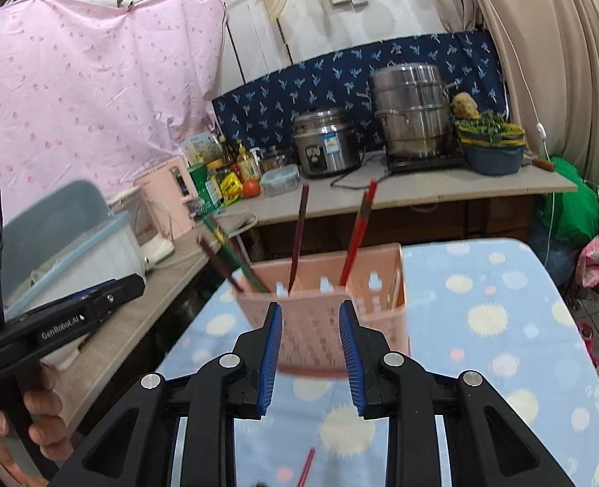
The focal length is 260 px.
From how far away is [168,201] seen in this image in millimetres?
760

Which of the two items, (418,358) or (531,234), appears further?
(531,234)

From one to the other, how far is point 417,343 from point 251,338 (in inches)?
11.32

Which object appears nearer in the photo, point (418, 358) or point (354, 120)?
point (418, 358)

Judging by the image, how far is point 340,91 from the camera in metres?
1.038

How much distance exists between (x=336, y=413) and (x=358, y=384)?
0.238 metres

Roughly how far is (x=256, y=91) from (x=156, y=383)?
1.345m

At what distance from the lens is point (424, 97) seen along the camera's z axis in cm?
66.3

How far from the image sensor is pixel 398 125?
74.9cm

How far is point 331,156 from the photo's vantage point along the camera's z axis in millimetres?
936

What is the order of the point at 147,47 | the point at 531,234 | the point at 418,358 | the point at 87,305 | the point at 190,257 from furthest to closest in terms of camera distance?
the point at 147,47 → the point at 531,234 → the point at 190,257 → the point at 418,358 → the point at 87,305

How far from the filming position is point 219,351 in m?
0.403

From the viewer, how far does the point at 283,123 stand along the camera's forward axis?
3.972 ft

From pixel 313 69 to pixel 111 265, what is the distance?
1100mm

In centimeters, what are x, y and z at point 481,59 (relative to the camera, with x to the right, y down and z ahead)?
(75.2, -78.0, 70.3)

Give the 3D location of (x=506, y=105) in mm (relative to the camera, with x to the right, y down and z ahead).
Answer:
(845, -575, 724)

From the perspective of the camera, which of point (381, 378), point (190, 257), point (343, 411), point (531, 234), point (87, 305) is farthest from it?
point (531, 234)

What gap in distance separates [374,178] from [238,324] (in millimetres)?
650

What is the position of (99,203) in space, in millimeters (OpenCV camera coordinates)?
(-530, -106, 543)

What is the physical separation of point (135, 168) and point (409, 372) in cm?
103.8

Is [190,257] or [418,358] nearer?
[418,358]

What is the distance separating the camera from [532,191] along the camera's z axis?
0.502 metres

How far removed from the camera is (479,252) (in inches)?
16.21
